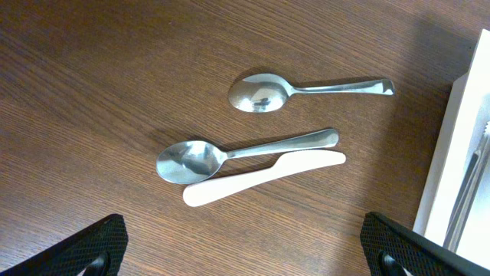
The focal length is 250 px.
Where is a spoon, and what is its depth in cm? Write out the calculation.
Position in the image: (261, 93)
Edge pixels: (229, 93), (393, 93)
Span in the image = 393 - 229 = 164 px
Physical span ≈ 19.1 cm
Distance from the camera = focal length * physical span / span in the image = 250 * 19.1 / 164 = 29.1 cm
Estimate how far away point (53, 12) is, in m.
0.27
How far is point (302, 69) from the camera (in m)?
0.28
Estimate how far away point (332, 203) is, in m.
0.27
